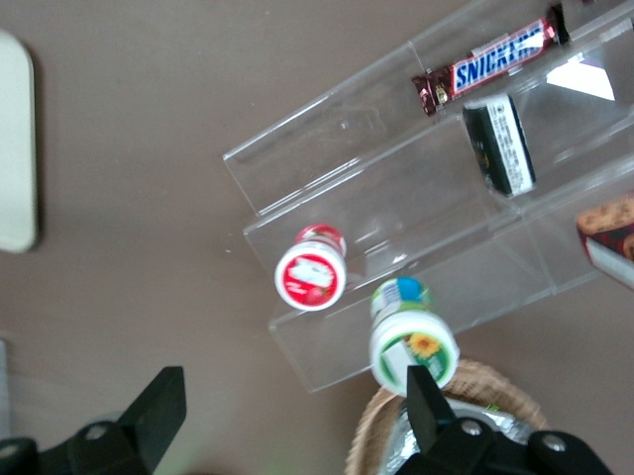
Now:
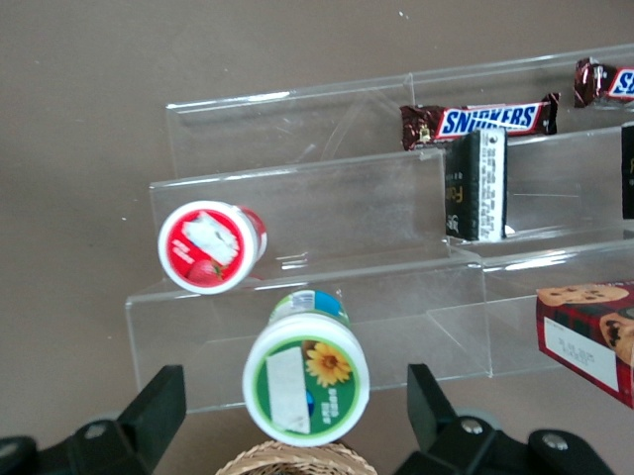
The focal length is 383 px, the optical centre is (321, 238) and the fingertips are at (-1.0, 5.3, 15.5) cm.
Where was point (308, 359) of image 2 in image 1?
[408, 347]
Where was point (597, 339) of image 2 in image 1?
[626, 258]
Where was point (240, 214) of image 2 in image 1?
[323, 248]
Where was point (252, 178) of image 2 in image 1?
[314, 199]
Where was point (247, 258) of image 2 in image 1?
[340, 276]
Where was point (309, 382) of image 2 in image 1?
[414, 359]
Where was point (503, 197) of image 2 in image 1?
[524, 151]
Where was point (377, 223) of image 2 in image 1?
[426, 195]
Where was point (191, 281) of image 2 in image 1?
[309, 304]
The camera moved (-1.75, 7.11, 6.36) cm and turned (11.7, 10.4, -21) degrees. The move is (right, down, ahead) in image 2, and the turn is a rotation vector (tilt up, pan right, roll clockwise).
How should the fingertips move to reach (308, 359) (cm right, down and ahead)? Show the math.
Same point in image 1: (408, 347)
Lens distortion: small
Corrected for the turn = (408, 347) rotated by (-11.7, -10.4, 21) degrees = (280, 448)
Disparity in y = 448 - 359 = 89 px
Pixels from centre = 448 - 238 = 210 px
Depth = (focal length * move down - pixels from centre * move ahead) / disparity = (383 * 7.11 - 210 * 6.36) / 89 = (2723.13 - 1335.6) / 89 = 1387.53 / 89 = 15.6 cm
Right of the camera = (x - centre x) * depth / focal length = (308 - 321) * 15.6 / 383 = -0.5 cm
Down from the camera = (y - centre y) * depth / focal length = (359 - 238) * 15.6 / 383 = 4.9 cm
From the fingertips = (right, down, depth) - fingertips = (-0.5, 4.9, 15.6) - (-1.0, 5.3, 15.5) = (0.5, -0.4, 0.1) cm
Would the fingertips close on that exact spot? yes
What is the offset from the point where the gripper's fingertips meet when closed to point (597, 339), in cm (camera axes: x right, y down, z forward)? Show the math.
Same point in image 1: (626, 258)
Lens distortion: small
Corrected for the turn = (626, 258) rotated by (-11.7, -10.4, 21) degrees = (502, 421)
Disparity in x = 502 - 597 = -95 px
Pixels from centre = 502 - 321 = 181 px
Depth = (focal length * move right - pixels from centre * move ahead) / disparity = (383 * (-1.75) - 181 * 6.36) / (-95) = (-670.25 - 1151.16) / (-95) = -1821.41 / (-95) = 19.2 cm
Right of the camera ≈ 14.0 cm
Down from the camera ≈ 5.2 cm
From the fingertips = (right, down, depth) - fingertips = (14.0, 5.2, 19.2) - (-1.0, 5.3, 15.5) = (15.0, -0.1, 3.7) cm
Would the fingertips close on that exact spot? no
